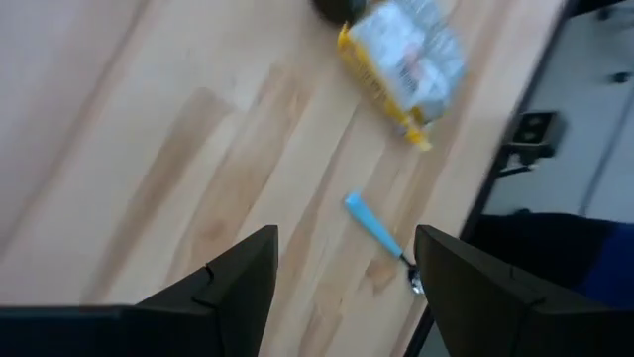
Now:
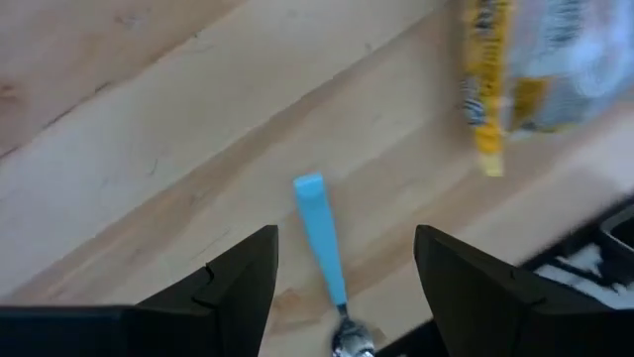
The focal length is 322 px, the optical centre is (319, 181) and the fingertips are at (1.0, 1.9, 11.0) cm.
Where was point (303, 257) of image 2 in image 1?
[369, 239]
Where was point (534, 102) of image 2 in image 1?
[421, 113]
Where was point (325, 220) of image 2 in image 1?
[368, 213]
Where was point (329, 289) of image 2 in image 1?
[390, 250]
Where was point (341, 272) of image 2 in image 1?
[391, 237]
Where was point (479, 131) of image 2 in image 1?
[409, 135]
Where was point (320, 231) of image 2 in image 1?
[369, 218]
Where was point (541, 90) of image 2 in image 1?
[420, 108]
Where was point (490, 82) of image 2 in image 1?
[399, 115]
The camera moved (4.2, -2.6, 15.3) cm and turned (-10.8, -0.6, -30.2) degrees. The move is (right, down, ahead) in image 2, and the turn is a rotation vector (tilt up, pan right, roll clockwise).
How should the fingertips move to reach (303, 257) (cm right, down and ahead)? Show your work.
In image 1: (369, 239)
Lens distortion: small
Without the rotation = (369, 239) rotated by (10.8, 0.6, 30.2) degrees = (351, 198)
Disparity in y = 198 - 257 = -59 px
Pixels from centre = 198 - 181 = 17 px
Depth = (focal length × move down - pixels from centre × move ahead) / disparity = (322 × (-2.6) - 17 × 15.3) / (-59) = (-837.2 - 260.1) / (-59) = -1097.3 / (-59) = 18.6 cm
Right of the camera = (x - centre x) × depth / focal length = (303 - 319) × 18.6 / 322 = -0.9 cm
Down from the camera = (y - centre y) × depth / focal length = (257 - 181) × 18.6 / 322 = 4.4 cm
Offset = (right, down, depth) - fingertips = (-0.9, 4.4, 18.6) - (1.0, 1.9, 11.0) = (-1.9, 2.5, 7.6) cm
If I closed now, would that point be between the fingertips? no
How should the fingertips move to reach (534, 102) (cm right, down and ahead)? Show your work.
In image 1: (421, 113)
Lens distortion: small
Without the rotation = (421, 113) rotated by (10.8, 0.6, 30.2) degrees = (466, 115)
Disparity in x = 466 - 534 = -68 px
Pixels from centre = 466 - 319 = 147 px
Depth = (focal length × move right - pixels from centre × move ahead) / disparity = (322 × 4.2 - 147 × 15.3) / (-68) = (1352.4 - 2249.1) / (-68) = -896.7 / (-68) = 13.2 cm
Right of the camera = (x - centre x) × depth / focal length = (534 - 319) × 13.2 / 322 = 8.8 cm
Down from the camera = (y - centre y) × depth / focal length = (102 - 181) × 13.2 / 322 = -3.2 cm
Offset = (right, down, depth) - fingertips = (8.8, -3.2, 13.2) - (1.0, 1.9, 11.0) = (7.8, -5.1, 2.2) cm
If I closed now, would that point be between the fingertips? no
